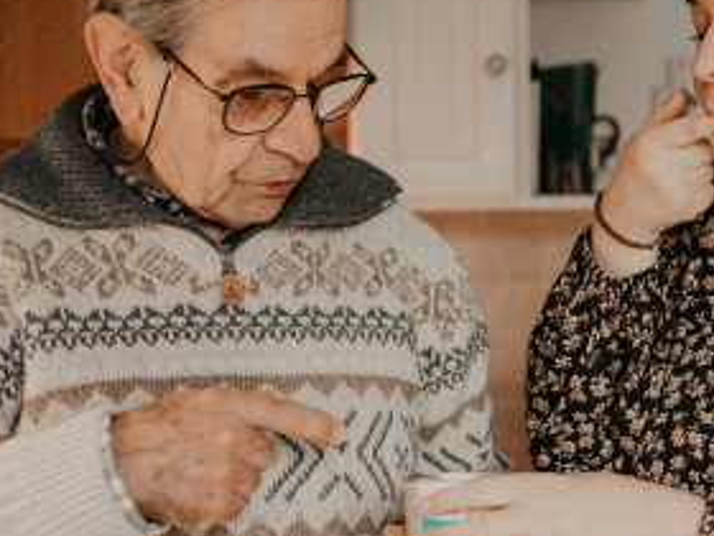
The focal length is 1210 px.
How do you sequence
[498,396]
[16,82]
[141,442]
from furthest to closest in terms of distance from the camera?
[498,396] > [16,82] > [141,442]

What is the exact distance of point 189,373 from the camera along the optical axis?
1071 mm

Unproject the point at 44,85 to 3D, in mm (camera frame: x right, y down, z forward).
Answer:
(-455, -268, 1850)

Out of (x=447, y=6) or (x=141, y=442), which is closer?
(x=141, y=442)

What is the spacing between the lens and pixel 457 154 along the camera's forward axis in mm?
2169

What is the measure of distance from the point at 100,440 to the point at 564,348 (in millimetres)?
557

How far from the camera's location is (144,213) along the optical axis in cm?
110

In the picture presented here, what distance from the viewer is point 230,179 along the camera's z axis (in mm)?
1100

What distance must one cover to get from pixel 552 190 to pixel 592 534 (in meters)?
1.36

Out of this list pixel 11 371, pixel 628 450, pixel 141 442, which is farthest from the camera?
pixel 628 450

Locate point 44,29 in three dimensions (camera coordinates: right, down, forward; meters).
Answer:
(-0.45, -0.35, 1.85)

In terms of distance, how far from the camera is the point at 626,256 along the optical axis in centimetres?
123

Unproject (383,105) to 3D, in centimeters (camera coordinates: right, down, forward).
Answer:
(5, -29, 216)

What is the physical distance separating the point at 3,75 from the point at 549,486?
3.92 feet

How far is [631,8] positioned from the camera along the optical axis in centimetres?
252

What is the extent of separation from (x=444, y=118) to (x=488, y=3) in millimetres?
217

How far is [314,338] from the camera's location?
3.61 feet

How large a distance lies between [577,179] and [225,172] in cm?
128

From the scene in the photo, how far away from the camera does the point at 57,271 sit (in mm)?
1071

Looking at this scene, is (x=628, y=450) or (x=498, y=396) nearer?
(x=628, y=450)

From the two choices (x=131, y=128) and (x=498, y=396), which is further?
(x=498, y=396)

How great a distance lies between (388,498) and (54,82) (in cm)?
101

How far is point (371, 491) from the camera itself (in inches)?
42.8
